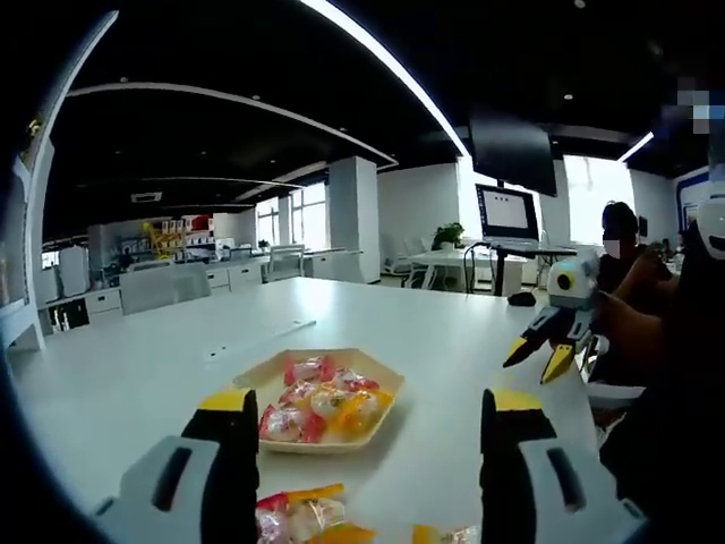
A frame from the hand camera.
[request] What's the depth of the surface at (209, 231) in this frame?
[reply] Somewhere near 5.54 m.
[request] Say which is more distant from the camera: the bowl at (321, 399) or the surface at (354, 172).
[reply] The surface at (354, 172), it's more distant.
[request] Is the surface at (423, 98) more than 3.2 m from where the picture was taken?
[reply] no
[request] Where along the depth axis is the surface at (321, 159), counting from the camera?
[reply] The camera is 4.22 m from the surface at (321, 159).
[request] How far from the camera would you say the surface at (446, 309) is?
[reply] 0.62 m.
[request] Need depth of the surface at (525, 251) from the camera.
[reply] Looks like 0.65 m.
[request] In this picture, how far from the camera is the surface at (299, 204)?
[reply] Depth: 5.53 m.
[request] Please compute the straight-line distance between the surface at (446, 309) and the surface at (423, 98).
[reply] Estimated: 2.56 m.
